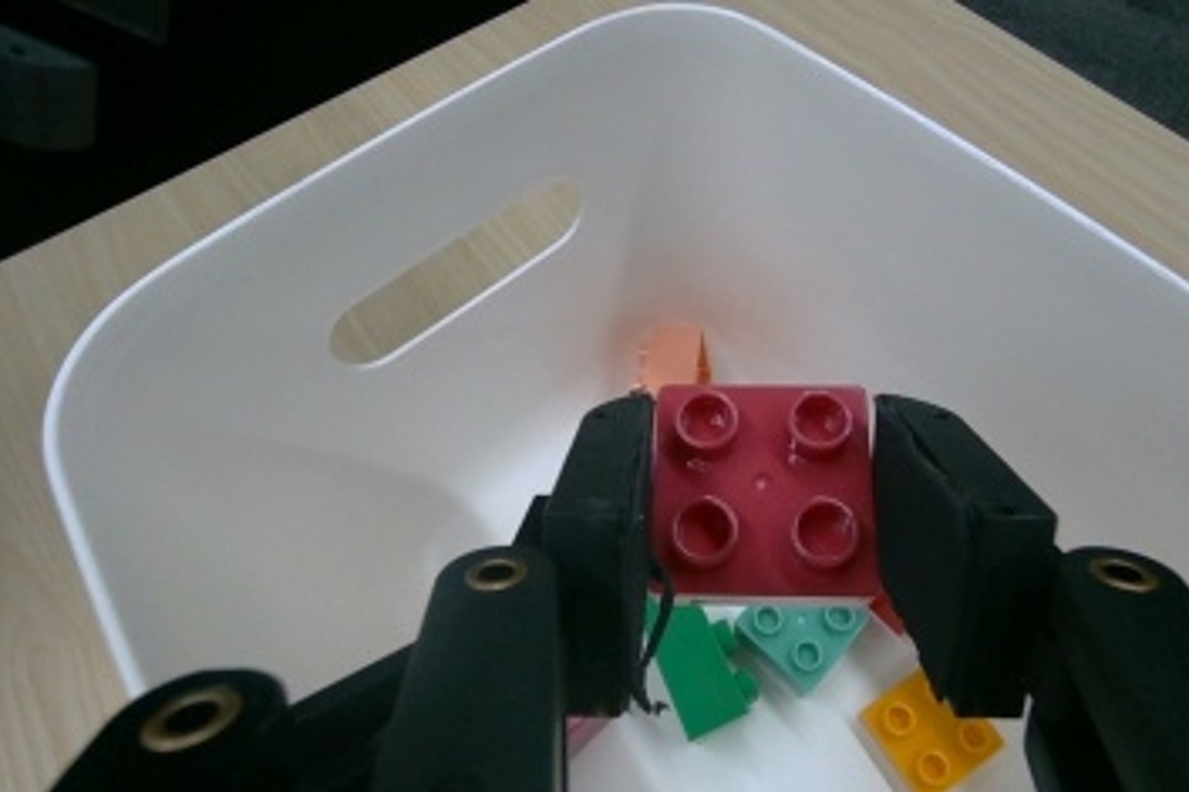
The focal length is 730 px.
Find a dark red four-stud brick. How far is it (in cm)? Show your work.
Pixel: (762, 493)
Edge pixels: (767, 385), (767, 598)
Apparent span = 598 − 385 = 213 px
Real span ≈ 3.0 cm
Depth = focal length × real span / apparent span = 730 × 3.0 / 213 = 10.3 cm
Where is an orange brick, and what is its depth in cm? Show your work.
Pixel: (671, 358)
Edge pixels: (638, 358), (709, 358)
Apparent span = 709 − 638 = 71 px
Real span ≈ 2.6 cm
Depth = focal length × real span / apparent span = 730 × 2.6 / 71 = 26.7 cm
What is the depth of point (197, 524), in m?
0.16
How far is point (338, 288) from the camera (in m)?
0.18
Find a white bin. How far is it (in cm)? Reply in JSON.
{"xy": [190, 439], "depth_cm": 16.8}
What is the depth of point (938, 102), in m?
0.38
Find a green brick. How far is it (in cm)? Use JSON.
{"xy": [702, 672], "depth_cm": 22.7}
